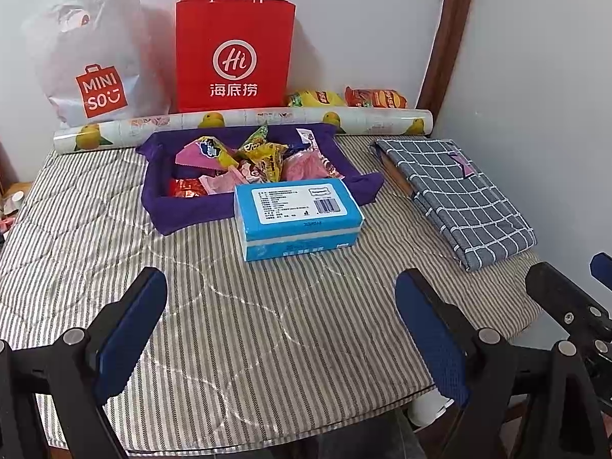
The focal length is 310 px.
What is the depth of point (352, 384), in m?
0.27
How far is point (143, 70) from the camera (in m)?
0.52
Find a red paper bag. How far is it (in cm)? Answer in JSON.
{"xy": [234, 44], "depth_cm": 54.7}
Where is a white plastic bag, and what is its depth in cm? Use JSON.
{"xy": [87, 47], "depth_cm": 43.4}
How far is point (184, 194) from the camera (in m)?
0.44
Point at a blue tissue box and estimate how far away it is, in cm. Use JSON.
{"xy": [282, 219], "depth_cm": 37.5}
